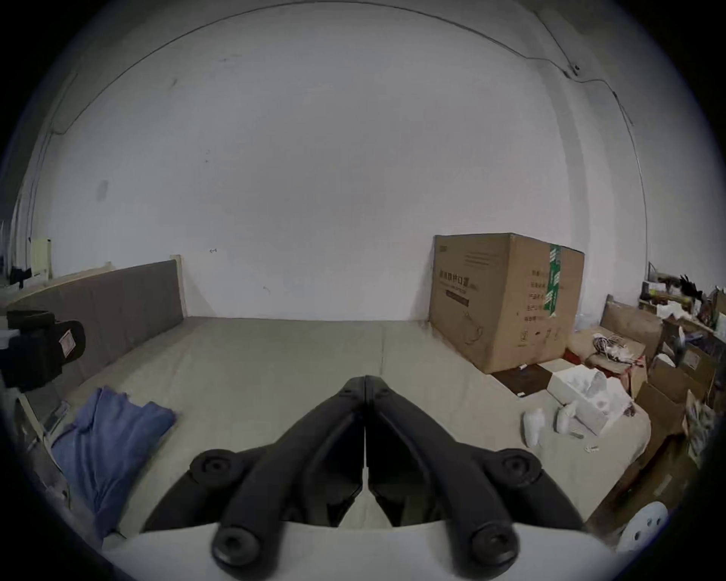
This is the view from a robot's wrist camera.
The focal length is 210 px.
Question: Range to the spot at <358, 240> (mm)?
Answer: Around 1113 mm

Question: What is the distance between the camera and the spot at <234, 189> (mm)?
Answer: Around 962 mm

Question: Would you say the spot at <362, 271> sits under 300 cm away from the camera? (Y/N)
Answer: Y

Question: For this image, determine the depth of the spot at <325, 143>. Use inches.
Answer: Around 38.2 in

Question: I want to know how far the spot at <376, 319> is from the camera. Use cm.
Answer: Around 121.1 cm

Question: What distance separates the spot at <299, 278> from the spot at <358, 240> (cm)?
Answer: Around 37.4 cm

